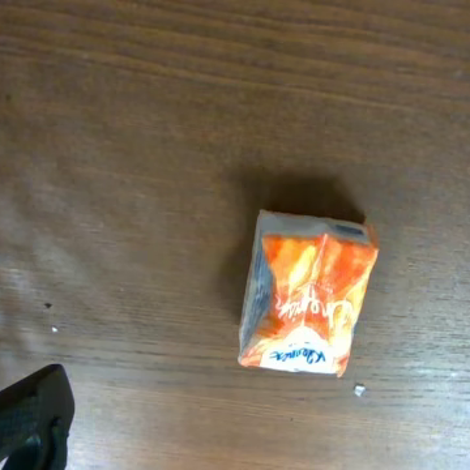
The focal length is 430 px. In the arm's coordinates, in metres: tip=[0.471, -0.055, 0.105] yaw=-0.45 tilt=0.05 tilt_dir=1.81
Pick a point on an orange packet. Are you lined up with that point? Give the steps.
Orange packet: at (313, 260)
Spot straight below the gripper: (290, 234)
Offset right in the picture ≈ 0.010 m
Offset up in the picture ≈ -0.011 m
Picture right, in the arm's axes = (cos(yaw), sin(yaw)) = (cos(-0.45), sin(-0.45)) = (0.900, -0.435)
Picture up, in the arm's axes = (-sin(yaw), cos(yaw)) = (0.435, 0.900)
Move = offset right × picture right + offset up × picture up = 0.010 × (0.900, -0.435) + (-0.011) × (0.435, 0.900) = (0.004, -0.014) m
New position = tip + move = (0.471, -0.055) + (0.004, -0.014) = (0.475, -0.069) m
Length of the move = √(0.004² + (-0.014)²) = 0.015 m
Lined up (within 0.02 m)? 0.015 < 0.02, so yes
